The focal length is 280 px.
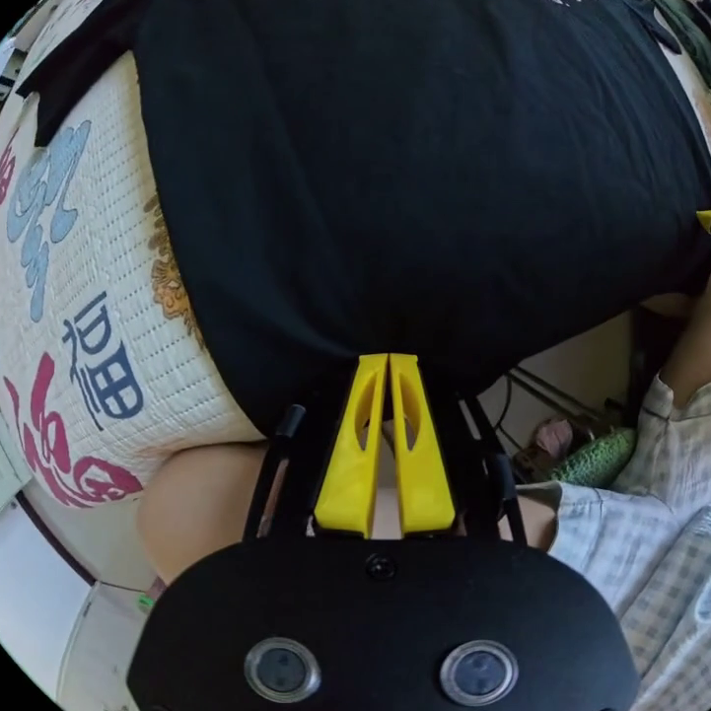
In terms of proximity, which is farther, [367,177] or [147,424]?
[147,424]

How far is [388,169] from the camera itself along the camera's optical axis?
0.446 feet

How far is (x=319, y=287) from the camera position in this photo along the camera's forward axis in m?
0.156

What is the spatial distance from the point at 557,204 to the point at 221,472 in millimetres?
307

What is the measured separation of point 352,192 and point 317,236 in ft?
0.105

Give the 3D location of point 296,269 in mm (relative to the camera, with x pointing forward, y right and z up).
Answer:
(153, -34, 48)

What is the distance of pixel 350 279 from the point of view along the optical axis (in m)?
0.155

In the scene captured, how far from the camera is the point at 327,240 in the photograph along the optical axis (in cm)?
14.8

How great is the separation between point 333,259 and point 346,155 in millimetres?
63

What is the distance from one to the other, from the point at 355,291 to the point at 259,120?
12.4 cm

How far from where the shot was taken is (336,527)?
6.3 centimetres

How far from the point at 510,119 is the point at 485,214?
77mm

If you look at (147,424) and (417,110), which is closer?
(417,110)

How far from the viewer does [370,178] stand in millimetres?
138

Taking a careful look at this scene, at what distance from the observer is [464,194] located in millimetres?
138

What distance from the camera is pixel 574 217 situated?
0.458ft

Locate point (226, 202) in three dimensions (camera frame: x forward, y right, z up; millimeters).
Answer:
(138, -77, 87)

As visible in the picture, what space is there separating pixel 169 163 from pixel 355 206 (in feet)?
0.419

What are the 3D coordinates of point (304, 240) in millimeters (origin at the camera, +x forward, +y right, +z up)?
(148, -30, 64)

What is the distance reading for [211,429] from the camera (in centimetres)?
18.8
